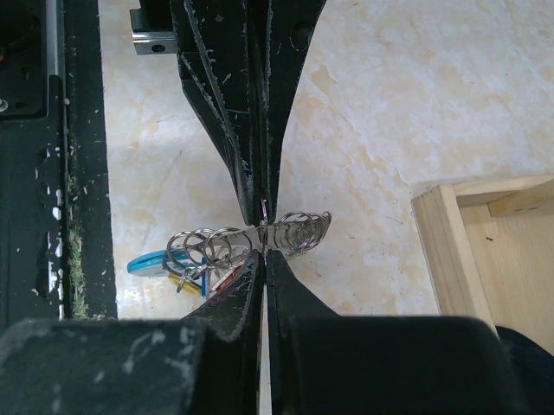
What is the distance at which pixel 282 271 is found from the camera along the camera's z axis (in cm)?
11.3

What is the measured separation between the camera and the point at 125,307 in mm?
294

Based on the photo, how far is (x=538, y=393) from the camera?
32.3 centimetres

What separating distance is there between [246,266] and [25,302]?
0.261 m

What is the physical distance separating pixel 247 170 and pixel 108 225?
0.767 ft

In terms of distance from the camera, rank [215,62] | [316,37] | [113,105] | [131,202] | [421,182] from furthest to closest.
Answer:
[316,37]
[421,182]
[113,105]
[131,202]
[215,62]

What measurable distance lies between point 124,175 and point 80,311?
5.08 inches

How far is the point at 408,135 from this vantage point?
1.316ft

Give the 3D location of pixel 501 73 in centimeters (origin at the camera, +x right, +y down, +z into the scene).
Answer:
(30.8, -18.7, 46.0)

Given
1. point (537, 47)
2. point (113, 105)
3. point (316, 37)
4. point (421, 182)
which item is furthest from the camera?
point (537, 47)

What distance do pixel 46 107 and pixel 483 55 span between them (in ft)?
1.768

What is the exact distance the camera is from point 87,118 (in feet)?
1.132

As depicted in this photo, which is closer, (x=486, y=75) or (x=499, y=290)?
(x=499, y=290)

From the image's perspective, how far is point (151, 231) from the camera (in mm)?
316

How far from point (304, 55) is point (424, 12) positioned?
0.456 metres

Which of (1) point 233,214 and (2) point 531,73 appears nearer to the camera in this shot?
(1) point 233,214

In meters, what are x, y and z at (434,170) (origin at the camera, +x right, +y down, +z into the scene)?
(0.184, -0.046, 0.394)

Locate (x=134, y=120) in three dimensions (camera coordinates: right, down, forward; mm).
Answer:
(-145, -91, 343)

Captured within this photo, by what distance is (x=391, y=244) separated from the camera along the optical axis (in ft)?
1.174

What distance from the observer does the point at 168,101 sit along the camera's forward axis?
356mm

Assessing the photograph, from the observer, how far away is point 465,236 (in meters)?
0.316

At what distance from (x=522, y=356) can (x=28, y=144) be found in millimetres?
520

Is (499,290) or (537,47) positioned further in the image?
(537,47)
